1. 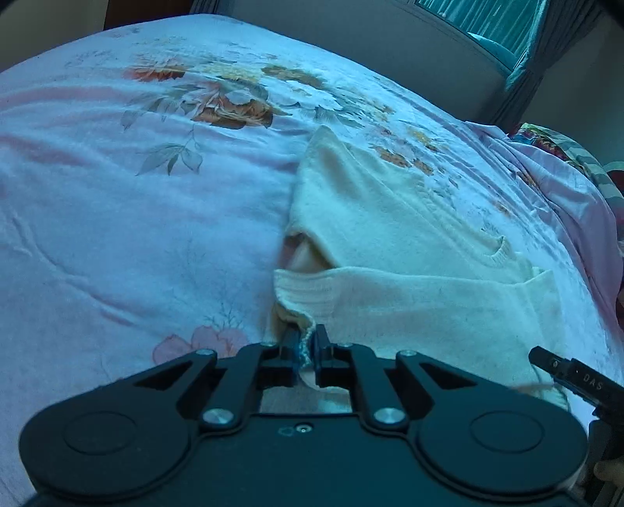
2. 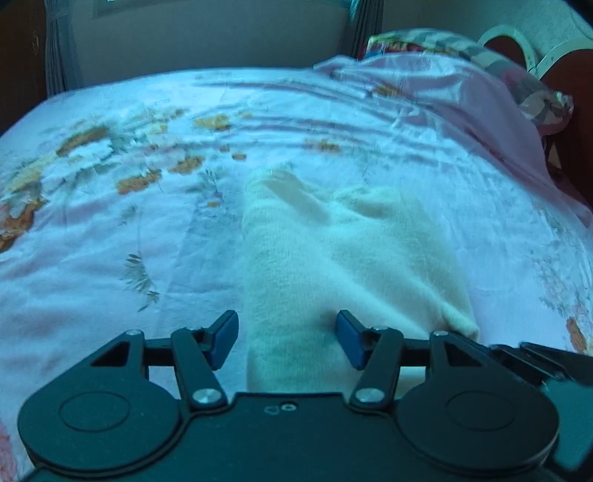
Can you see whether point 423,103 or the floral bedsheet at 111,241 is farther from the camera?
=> Point 423,103 is more distant.
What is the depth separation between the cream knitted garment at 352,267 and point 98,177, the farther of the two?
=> Point 98,177 is farther by 9.1 centimetres.
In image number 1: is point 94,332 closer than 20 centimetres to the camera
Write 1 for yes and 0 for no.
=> 1
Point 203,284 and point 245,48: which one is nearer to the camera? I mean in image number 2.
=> It's point 203,284.
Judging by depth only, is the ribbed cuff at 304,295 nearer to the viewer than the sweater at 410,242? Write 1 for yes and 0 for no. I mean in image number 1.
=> 1
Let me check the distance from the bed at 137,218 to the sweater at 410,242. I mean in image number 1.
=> Best guess: 21.1 centimetres.
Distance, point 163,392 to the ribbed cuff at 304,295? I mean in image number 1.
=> I'd say 10.7 centimetres.
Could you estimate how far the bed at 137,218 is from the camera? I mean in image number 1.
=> The camera is 16.3 centimetres from the bed at 137,218.
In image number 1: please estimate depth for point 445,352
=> I'd say 17.7 centimetres.
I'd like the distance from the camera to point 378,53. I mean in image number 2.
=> Roughly 72.0 centimetres from the viewpoint.
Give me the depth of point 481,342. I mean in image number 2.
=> Point 481,342 sits about 19.1 centimetres away.
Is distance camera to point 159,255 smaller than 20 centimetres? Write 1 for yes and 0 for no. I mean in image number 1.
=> 1
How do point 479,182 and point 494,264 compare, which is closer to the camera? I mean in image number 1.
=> point 494,264
